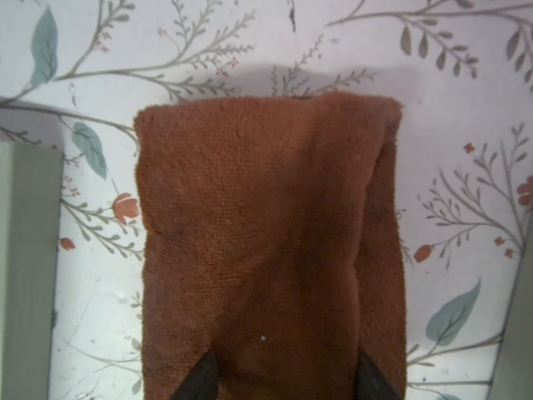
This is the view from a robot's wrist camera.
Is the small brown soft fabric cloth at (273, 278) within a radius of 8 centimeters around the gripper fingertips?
Yes

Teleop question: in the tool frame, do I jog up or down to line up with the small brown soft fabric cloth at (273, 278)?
Up

